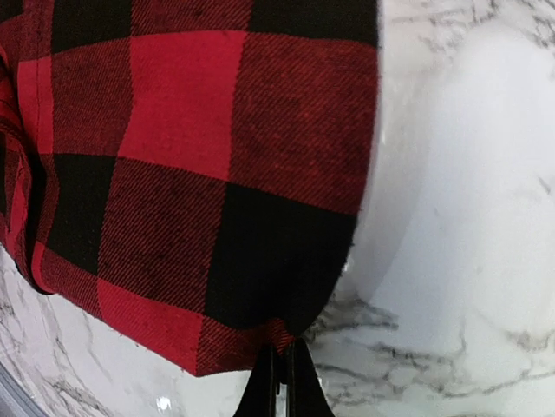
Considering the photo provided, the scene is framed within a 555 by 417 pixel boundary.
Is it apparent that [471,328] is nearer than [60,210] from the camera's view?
Yes

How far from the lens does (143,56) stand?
0.258 feet

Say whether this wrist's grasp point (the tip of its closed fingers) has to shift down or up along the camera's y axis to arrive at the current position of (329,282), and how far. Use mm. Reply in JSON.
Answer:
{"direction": "up", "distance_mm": 28}

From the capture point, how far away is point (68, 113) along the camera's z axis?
0.089m

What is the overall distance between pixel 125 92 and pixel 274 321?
0.281ft

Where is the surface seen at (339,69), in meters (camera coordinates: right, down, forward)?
(0.018, -0.037, 0.073)

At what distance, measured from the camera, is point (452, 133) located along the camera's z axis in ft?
0.247

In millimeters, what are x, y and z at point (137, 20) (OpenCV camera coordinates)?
(-42, -59, 76)

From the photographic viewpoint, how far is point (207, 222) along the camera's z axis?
3.24 inches

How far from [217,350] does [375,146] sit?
0.254 ft

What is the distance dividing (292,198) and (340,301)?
38 millimetres

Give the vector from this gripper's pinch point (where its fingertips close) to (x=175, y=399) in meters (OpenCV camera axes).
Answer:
(-0.047, 0.041, 0.025)

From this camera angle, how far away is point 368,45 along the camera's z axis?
7.5 centimetres

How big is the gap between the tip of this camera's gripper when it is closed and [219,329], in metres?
0.025

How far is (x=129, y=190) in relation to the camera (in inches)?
3.34

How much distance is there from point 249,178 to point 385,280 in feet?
0.167

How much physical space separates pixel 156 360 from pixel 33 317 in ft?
0.444

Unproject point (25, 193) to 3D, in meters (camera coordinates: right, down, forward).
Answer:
(-0.104, -0.005, 0.097)

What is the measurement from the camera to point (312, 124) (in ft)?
0.248

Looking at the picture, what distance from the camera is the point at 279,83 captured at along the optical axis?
7.4cm

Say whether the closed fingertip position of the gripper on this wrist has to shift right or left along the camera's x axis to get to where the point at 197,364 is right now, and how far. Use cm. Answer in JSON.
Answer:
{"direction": "left", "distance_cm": 2.5}

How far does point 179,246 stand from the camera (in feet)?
0.272

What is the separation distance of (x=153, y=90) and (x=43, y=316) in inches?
7.24
